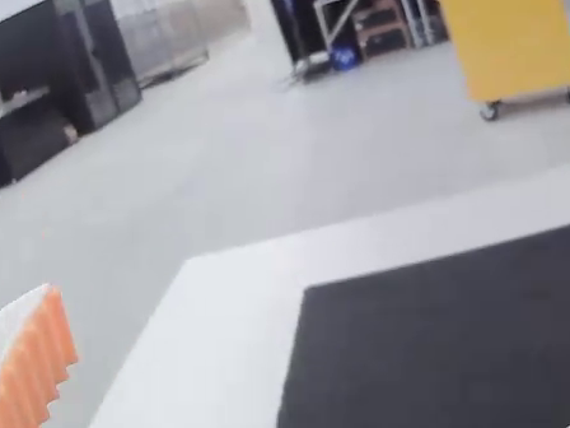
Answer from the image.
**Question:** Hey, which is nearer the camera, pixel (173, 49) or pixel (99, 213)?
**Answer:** Closer: pixel (99, 213)

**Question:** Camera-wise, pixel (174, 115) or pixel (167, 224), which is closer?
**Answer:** I'd say pixel (167, 224).

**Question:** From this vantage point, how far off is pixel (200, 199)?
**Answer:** The camera is 4.21 m from pixel (200, 199).

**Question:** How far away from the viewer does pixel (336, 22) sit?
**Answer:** It's about 7.11 m away.

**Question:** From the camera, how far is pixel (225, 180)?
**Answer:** Pixel (225, 180) sits about 4.42 m away.

